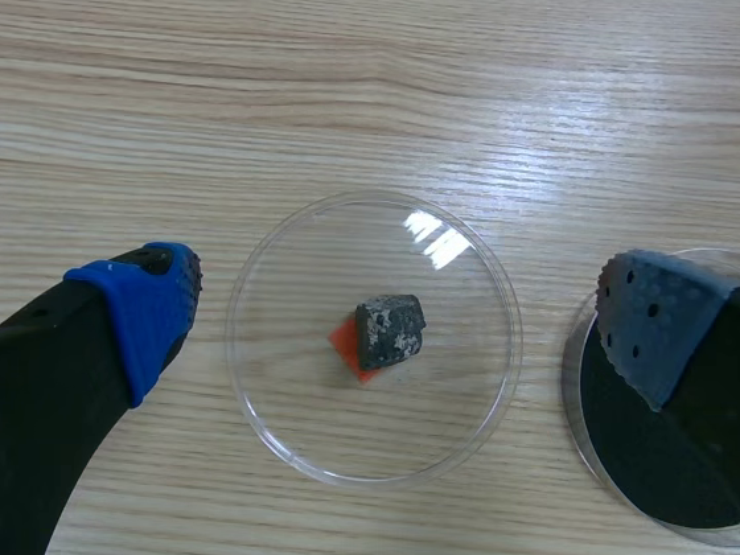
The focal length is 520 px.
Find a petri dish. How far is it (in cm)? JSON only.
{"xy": [398, 428], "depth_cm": 17.1}
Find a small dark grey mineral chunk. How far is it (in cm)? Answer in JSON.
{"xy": [390, 320], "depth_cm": 15.7}
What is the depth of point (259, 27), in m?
0.197
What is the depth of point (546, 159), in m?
0.191
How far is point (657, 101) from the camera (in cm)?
19.8
